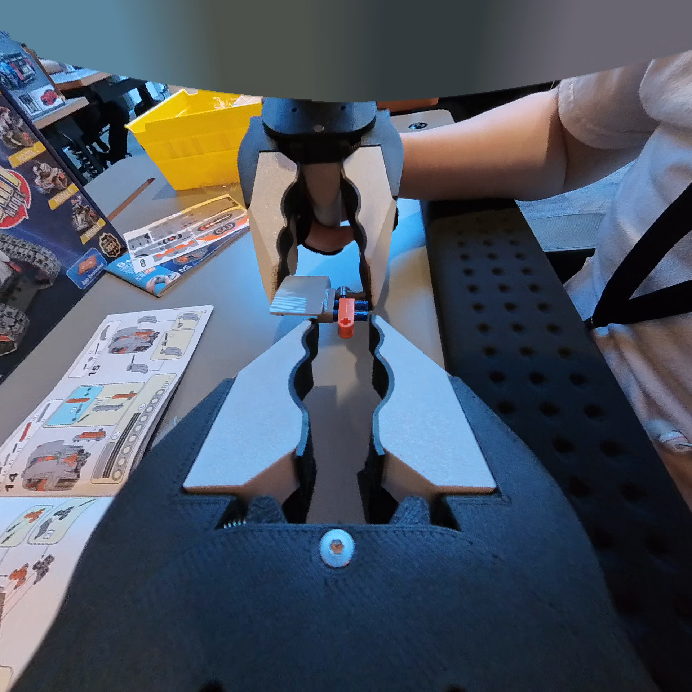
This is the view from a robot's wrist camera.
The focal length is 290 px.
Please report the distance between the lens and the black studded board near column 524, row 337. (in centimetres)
20.6
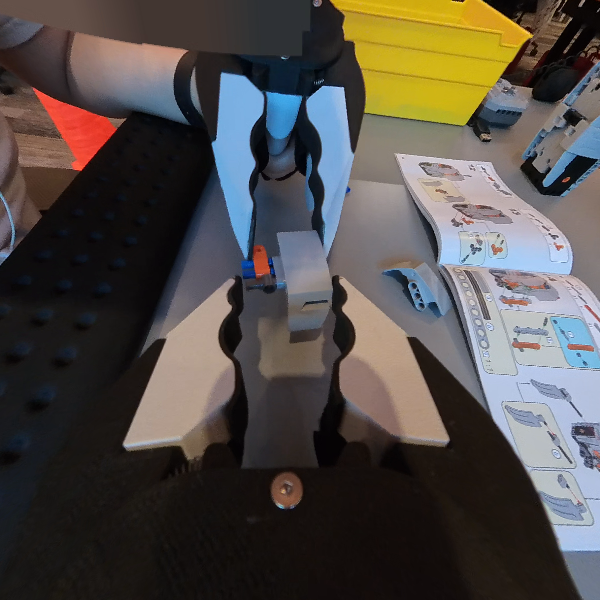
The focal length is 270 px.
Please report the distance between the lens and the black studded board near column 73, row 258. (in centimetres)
17.5
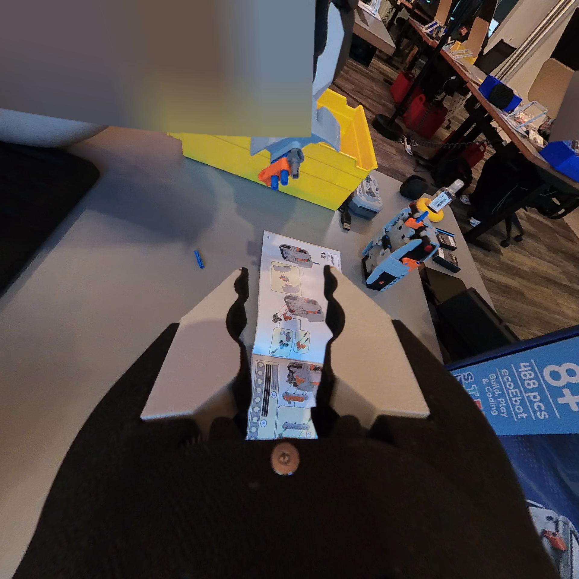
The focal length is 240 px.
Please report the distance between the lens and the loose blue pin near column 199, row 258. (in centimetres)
28.6
